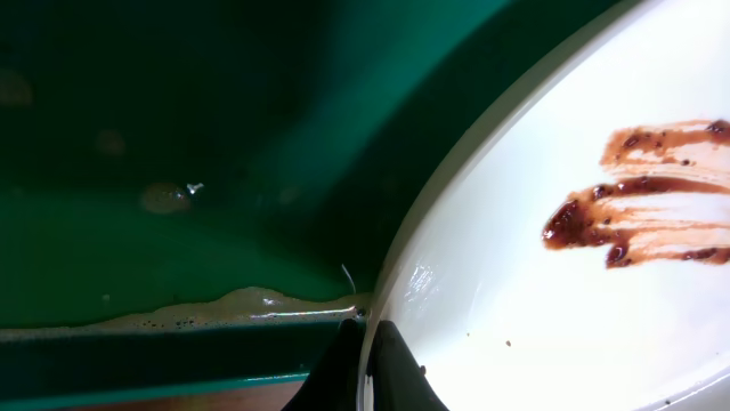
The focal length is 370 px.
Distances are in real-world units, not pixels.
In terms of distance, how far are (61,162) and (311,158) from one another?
4.9 cm

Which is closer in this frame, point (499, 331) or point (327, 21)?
point (327, 21)

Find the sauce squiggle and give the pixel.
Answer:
(650, 217)

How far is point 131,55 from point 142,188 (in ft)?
0.092

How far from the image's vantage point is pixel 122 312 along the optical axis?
0.097m

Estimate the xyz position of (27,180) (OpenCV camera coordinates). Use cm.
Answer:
(-6.8, -0.5, 7.3)

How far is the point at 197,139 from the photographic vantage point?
75 mm

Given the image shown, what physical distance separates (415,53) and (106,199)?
0.071m

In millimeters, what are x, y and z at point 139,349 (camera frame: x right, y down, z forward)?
(-61, 38, 98)

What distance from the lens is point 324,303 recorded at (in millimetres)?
110

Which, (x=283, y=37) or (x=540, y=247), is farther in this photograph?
(x=540, y=247)

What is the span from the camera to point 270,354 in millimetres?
105

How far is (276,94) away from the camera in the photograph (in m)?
0.072

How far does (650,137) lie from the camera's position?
9.1 cm

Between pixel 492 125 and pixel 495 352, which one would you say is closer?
pixel 492 125

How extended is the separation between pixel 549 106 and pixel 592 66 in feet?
0.037

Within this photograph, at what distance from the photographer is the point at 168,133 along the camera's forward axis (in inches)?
2.87

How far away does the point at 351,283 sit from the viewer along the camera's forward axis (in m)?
0.107
